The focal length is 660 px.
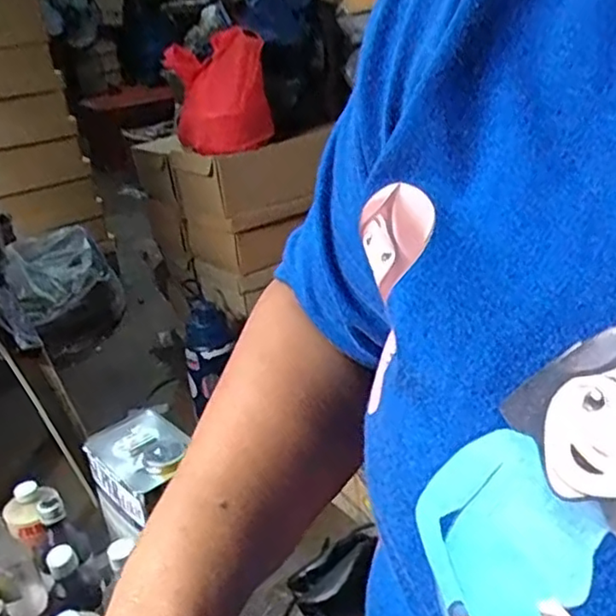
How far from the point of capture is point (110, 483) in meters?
0.837

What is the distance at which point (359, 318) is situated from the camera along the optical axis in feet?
0.975

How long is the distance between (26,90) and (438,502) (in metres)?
1.911

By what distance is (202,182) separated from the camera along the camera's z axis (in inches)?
43.15

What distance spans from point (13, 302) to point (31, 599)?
41.4cm

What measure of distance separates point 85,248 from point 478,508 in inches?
61.30

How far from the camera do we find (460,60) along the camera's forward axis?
194 millimetres

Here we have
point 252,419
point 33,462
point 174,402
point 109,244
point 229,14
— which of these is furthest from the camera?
point 229,14

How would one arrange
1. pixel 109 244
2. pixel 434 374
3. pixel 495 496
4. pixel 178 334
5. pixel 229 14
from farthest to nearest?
pixel 229 14, pixel 109 244, pixel 178 334, pixel 434 374, pixel 495 496

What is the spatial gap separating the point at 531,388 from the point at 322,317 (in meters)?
0.175

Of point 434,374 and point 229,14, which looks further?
point 229,14

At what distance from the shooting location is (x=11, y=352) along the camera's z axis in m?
0.974

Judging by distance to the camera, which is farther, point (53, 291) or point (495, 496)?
point (53, 291)

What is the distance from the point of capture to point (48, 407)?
1.062 metres

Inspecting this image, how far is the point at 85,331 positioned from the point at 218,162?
0.805 meters

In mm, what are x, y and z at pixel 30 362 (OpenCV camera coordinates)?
(-428, 84, 1012)

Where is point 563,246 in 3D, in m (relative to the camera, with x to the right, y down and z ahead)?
(0.067, -0.016, 0.172)

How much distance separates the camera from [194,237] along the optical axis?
116.6 cm

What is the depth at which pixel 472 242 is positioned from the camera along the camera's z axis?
0.629ft

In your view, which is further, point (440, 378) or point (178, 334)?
point (178, 334)

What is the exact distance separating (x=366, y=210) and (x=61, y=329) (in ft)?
4.895

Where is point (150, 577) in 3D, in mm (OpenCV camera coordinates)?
(-62, 106, 258)

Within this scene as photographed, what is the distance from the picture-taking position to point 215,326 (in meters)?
1.080
